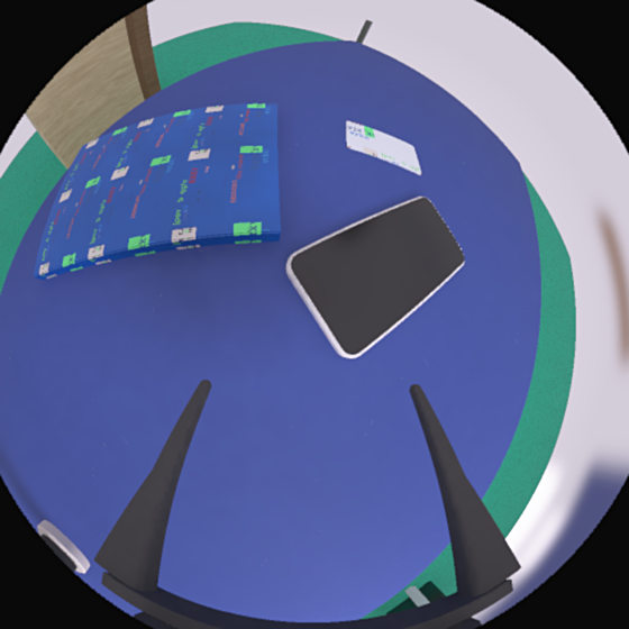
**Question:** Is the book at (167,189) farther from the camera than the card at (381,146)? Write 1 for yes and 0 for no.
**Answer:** 0

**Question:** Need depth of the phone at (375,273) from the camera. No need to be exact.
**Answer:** 5 inches

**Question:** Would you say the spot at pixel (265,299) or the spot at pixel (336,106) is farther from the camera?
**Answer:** the spot at pixel (336,106)

